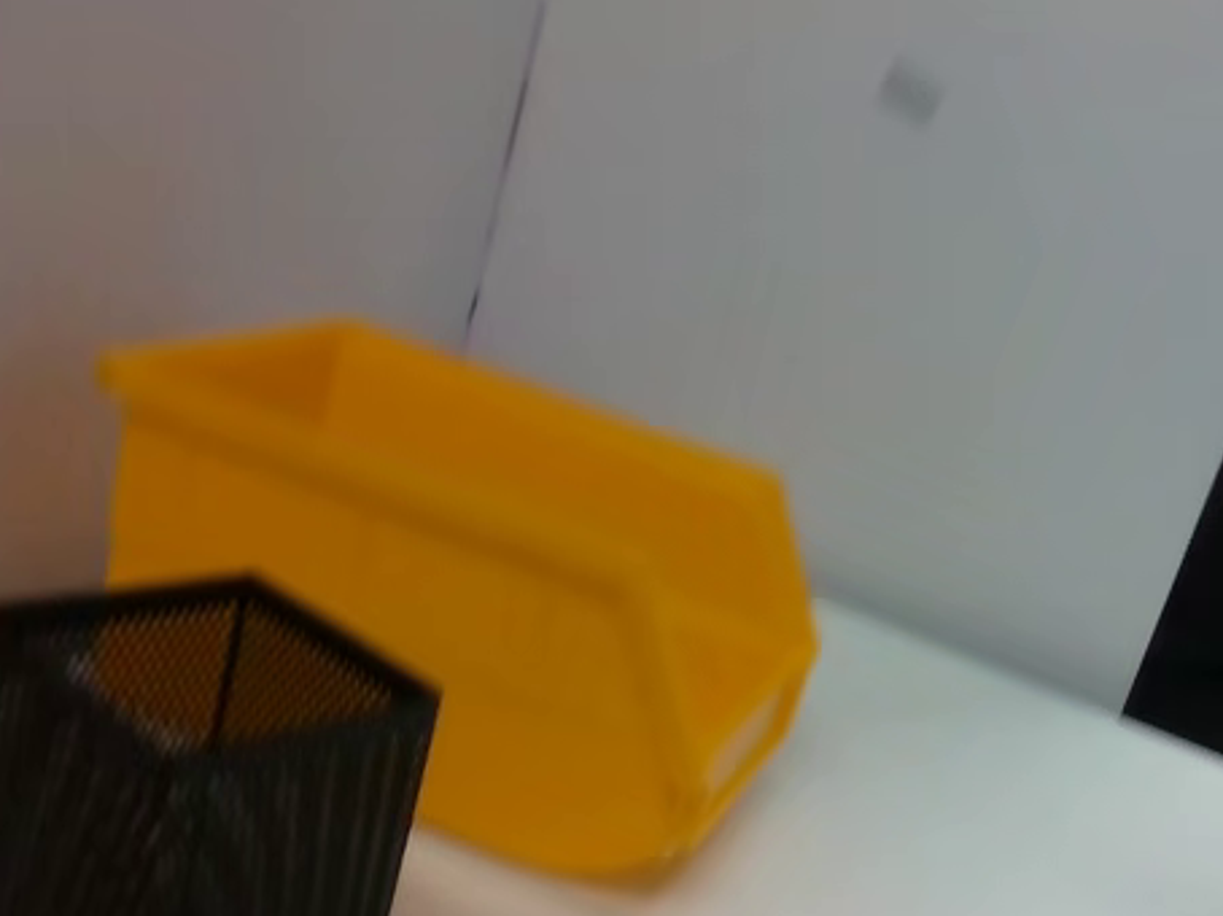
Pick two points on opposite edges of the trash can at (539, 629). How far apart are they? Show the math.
Actual size ≈ 23.8 cm
Endpoints: (118, 478), (790, 720)
Apparent size = √((790 - 118)² + (720 - 478)²) = 714 px
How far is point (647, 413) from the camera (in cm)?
88.3
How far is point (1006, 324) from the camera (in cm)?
82.2
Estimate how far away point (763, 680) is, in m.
0.569
